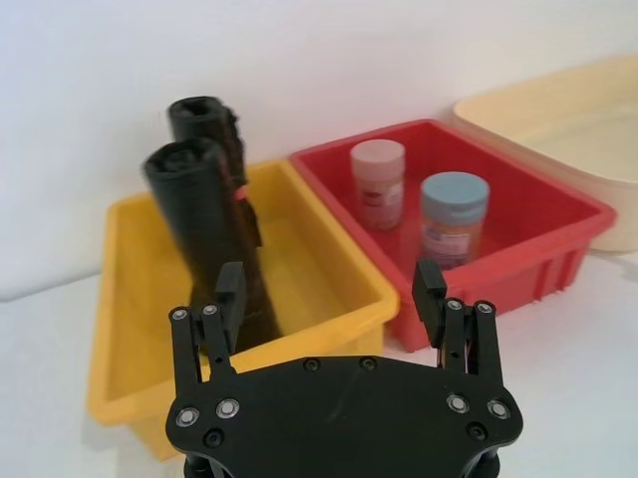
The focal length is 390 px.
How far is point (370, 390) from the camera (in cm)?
11.1
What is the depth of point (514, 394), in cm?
26.2
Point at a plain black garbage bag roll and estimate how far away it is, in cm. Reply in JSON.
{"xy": [186, 171], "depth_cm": 19.7}
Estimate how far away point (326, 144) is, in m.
0.428
